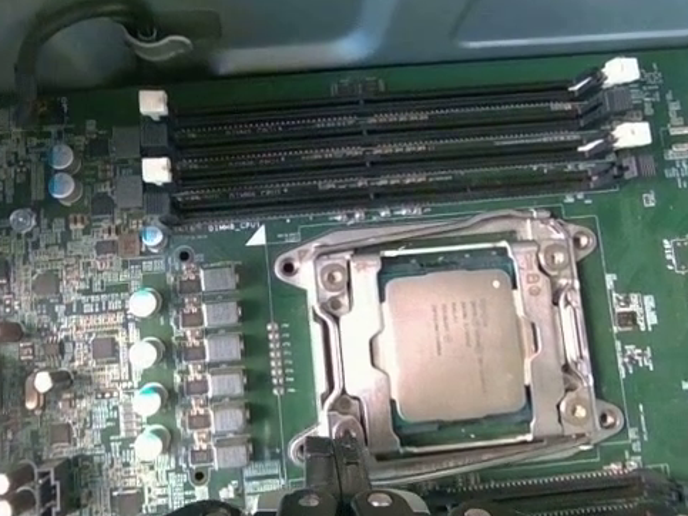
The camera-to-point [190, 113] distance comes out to 17.4 cm.
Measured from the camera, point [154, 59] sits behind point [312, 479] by 3.0 cm.
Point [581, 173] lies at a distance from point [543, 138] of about 1.6 cm.
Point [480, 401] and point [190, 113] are 12.5 cm apart.
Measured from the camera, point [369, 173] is 17.9 cm away.
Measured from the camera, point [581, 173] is 18.4 cm away.
